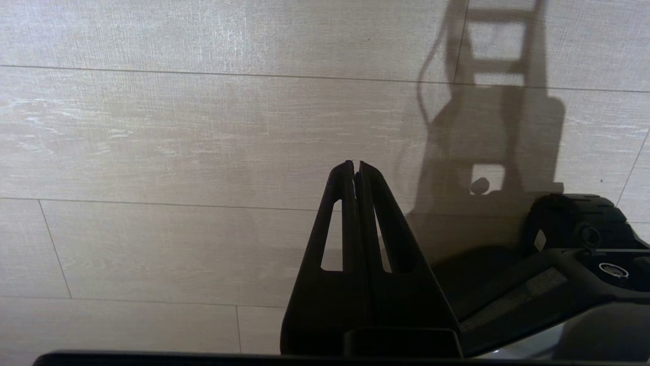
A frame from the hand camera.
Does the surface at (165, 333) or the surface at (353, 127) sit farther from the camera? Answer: surface at (165, 333)
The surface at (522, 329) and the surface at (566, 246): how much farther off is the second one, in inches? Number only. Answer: 4.4
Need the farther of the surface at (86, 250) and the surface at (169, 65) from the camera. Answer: surface at (86, 250)
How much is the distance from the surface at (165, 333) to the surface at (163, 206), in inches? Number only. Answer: 10.9
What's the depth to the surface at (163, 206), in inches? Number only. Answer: 20.4
